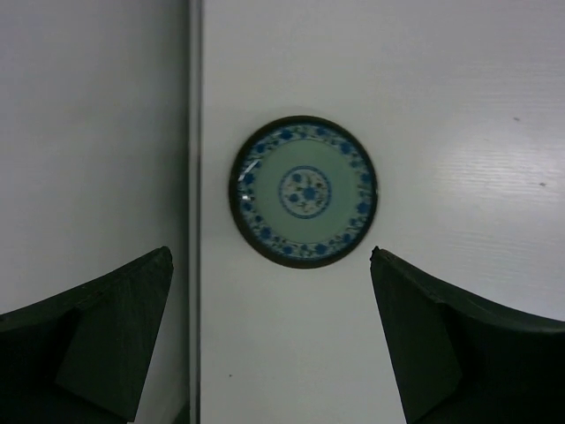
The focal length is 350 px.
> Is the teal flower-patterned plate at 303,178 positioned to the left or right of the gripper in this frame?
Right
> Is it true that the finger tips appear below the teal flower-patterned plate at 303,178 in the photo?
Yes
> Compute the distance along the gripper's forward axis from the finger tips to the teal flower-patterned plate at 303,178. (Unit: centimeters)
17.0 cm
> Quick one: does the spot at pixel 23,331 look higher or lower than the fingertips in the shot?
Lower
